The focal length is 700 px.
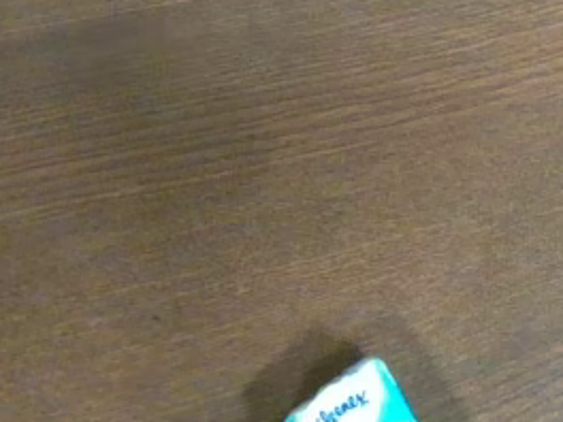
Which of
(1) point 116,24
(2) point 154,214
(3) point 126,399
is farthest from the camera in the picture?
(1) point 116,24

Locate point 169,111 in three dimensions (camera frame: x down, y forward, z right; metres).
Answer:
(-0.053, 0.374, -0.059)

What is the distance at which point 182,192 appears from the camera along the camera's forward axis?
1.192 feet

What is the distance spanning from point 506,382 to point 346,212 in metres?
0.12

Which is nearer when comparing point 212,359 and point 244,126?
point 212,359

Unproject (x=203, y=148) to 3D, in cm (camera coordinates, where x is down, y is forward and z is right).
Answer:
(-3.3, 36.9, -4.0)

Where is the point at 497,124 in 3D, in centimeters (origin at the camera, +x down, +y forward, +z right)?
(-4.8, 37.3, 11.9)

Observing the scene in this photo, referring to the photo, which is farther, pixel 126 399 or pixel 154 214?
pixel 154 214

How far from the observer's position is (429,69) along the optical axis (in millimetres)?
381

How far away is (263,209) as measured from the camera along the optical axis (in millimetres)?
361

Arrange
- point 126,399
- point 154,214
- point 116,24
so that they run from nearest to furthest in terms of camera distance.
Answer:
1. point 126,399
2. point 154,214
3. point 116,24

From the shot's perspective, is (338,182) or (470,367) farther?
(338,182)

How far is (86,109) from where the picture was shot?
1.230 feet

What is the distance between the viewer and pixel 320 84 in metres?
0.38

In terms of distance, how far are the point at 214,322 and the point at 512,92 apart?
0.672ft

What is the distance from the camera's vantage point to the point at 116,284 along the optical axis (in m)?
0.35

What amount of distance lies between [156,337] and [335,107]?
15.1 cm

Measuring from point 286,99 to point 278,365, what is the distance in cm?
14.1

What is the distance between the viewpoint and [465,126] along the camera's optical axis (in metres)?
0.37

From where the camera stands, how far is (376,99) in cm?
37.7

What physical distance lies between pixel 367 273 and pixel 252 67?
0.424 feet

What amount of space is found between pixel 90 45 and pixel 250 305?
0.546 ft

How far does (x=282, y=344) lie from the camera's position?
343 millimetres
